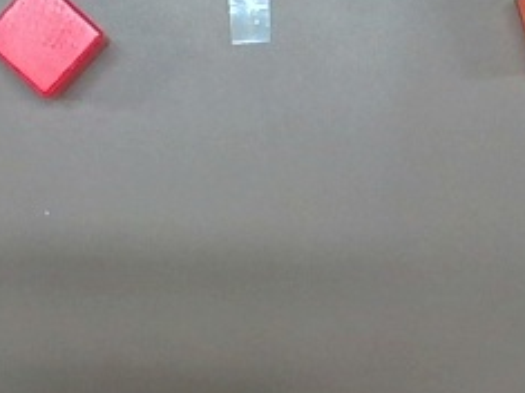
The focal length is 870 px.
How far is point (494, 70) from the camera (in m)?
0.534
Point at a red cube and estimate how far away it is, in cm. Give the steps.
Location: (45, 39)
Opposite edges: (9, 5), (81, 72)
Size in the image = √((81 - 9)² + (72 - 5)²) = 98 px
True size ≈ 5.4 cm
Depth = focal length × true size / size in the image = 870 × 5.4 / 98 = 47.9 cm
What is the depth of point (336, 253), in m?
0.550
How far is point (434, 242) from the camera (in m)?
0.550
